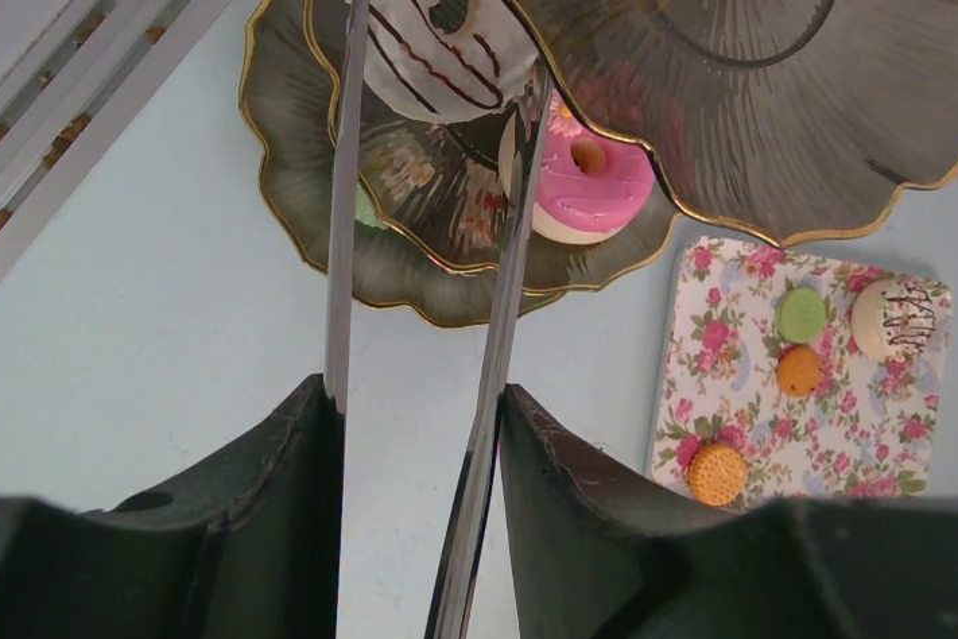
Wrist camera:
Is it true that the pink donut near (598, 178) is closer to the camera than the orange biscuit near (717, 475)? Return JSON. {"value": "yes"}
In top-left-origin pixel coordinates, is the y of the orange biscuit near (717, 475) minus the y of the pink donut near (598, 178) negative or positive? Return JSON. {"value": "positive"}
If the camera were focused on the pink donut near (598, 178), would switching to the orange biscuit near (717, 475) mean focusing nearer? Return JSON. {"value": "no"}
